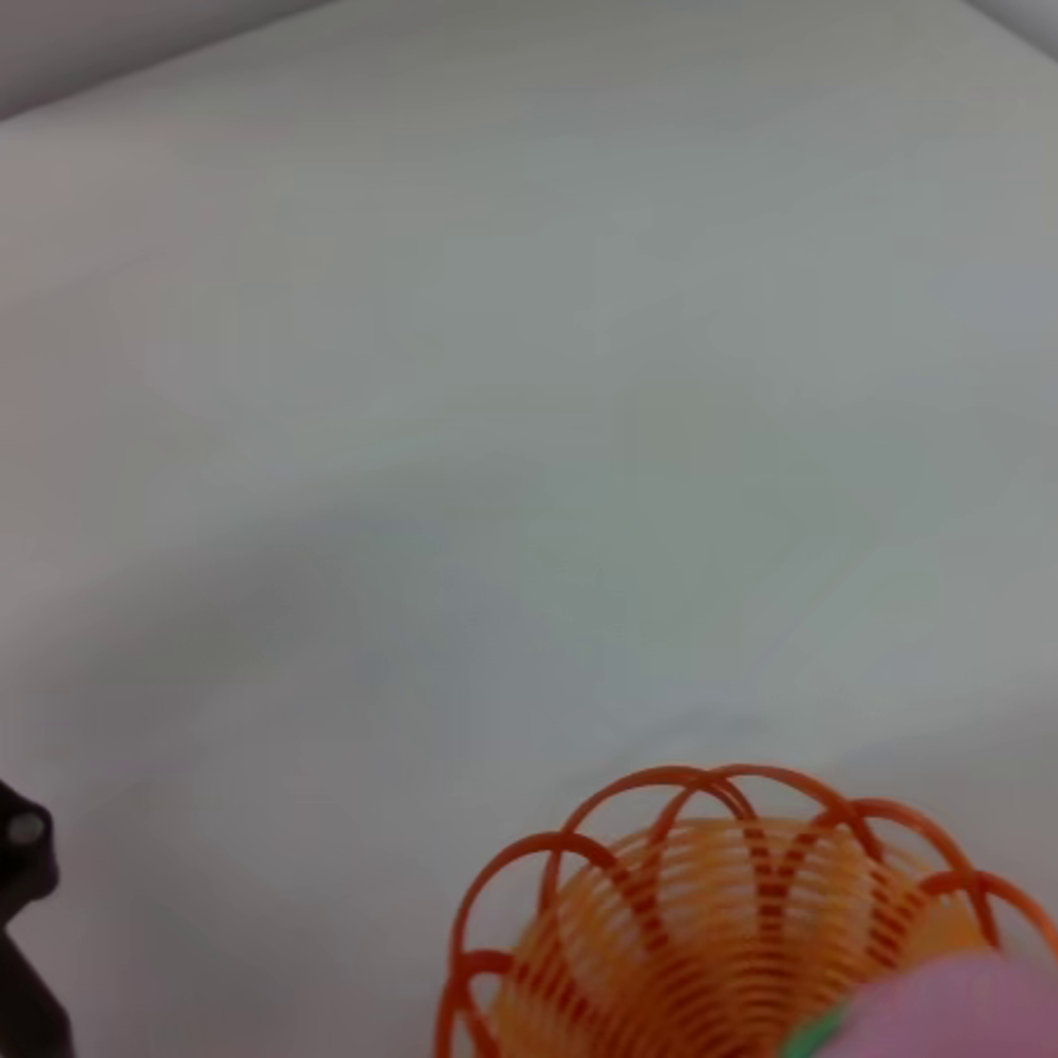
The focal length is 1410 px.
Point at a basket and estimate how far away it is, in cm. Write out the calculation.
Pixel: (711, 895)
Endpoints: (461, 910), (1042, 910)
Span in pixels = 1042 − 461 = 581 px
True span ≈ 12.6 cm
Distance from the camera = focal length × true span / span in pixels = 1410 × 12.6 / 581 = 30.6 cm
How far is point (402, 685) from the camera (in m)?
0.375
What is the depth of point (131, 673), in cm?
39.4
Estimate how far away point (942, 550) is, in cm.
37.8
